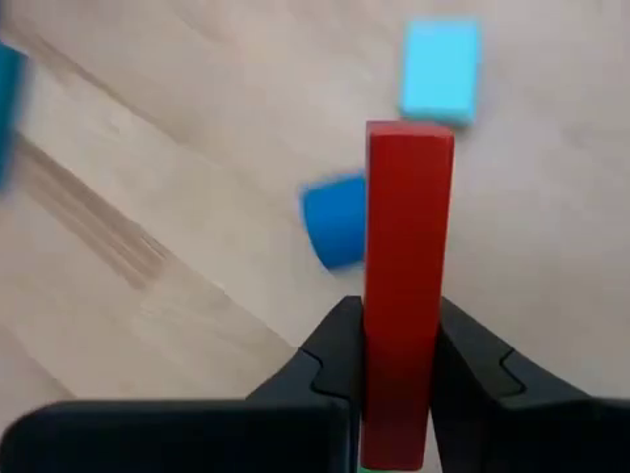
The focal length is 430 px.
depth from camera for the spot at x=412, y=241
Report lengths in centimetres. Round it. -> 7 centimetres
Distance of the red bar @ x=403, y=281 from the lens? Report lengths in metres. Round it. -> 0.08 metres
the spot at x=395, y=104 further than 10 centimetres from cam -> yes
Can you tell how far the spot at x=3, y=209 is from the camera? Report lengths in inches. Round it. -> 10 inches
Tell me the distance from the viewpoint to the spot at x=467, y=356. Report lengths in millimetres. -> 69 millimetres
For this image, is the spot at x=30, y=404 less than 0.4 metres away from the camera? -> yes
